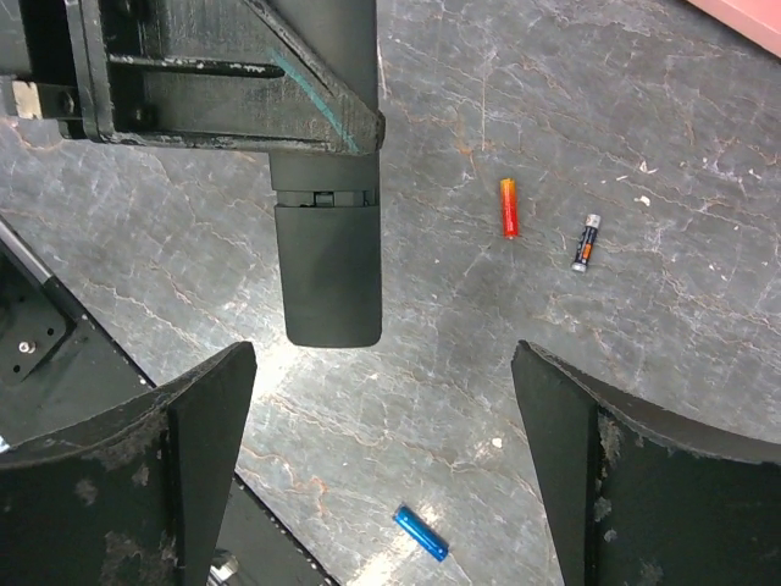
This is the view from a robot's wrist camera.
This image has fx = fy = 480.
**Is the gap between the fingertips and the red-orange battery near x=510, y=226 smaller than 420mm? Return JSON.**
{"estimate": true}

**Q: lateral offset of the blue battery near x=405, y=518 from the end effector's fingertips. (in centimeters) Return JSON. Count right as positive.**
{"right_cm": 1.4}

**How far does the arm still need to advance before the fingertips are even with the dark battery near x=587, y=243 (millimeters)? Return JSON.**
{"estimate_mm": 157}

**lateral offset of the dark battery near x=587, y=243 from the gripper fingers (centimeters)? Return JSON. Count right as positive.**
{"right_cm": 14.4}

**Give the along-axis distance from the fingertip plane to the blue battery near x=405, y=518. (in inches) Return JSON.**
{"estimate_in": 0.3}

